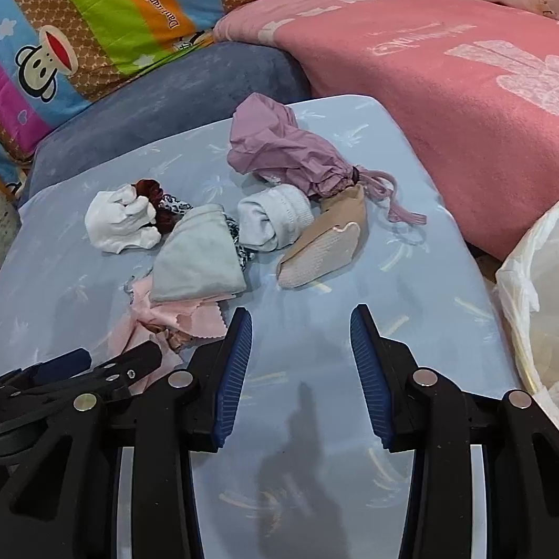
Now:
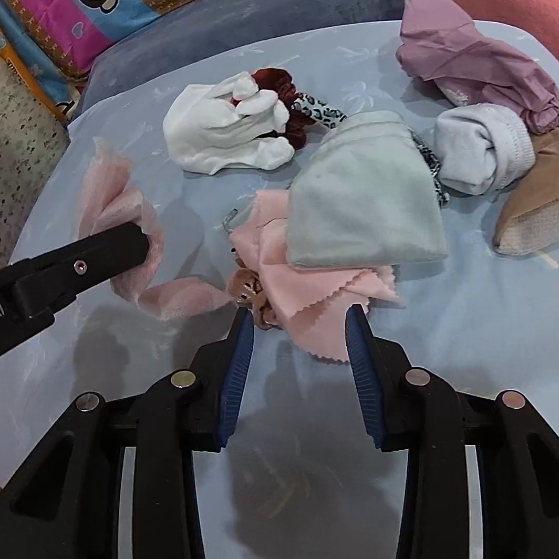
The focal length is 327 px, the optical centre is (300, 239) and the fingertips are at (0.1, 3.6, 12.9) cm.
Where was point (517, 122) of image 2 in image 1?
[294, 195]
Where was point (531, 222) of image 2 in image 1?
[297, 264]
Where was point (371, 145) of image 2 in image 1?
[197, 229]
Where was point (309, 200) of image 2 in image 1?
[162, 267]
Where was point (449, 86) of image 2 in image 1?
[265, 174]
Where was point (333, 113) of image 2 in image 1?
[185, 206]
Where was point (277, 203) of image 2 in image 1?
[151, 270]
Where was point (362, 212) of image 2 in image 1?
[191, 270]
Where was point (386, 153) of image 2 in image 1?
[206, 232]
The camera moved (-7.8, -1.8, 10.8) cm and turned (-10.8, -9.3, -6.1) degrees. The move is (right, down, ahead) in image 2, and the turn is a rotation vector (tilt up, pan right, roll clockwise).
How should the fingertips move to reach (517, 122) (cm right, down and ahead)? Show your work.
Match in image 1: (294, 195)
Lens distortion: too large to triangulate
Depth by eye ≈ 14.6 cm
Right of the camera ≈ 12.3 cm
Down from the camera ≈ -6.7 cm
From the fingertips = (right, down, depth) − fingertips = (12.3, -6.7, 14.6) − (0.1, 3.6, 12.9) = (12.2, -10.3, 1.7) cm
Between the fingers? no
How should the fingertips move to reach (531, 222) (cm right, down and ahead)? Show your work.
Match in image 1: (297, 264)
Lens distortion: too large to triangulate
Depth by eye ≈ 13.3 cm
Right of the camera ≈ 11.6 cm
Down from the camera ≈ -0.9 cm
From the fingertips = (right, down, depth) − fingertips = (11.6, -0.9, 13.3) − (0.1, 3.6, 12.9) = (11.5, -4.5, 0.4) cm
Between the fingers? no
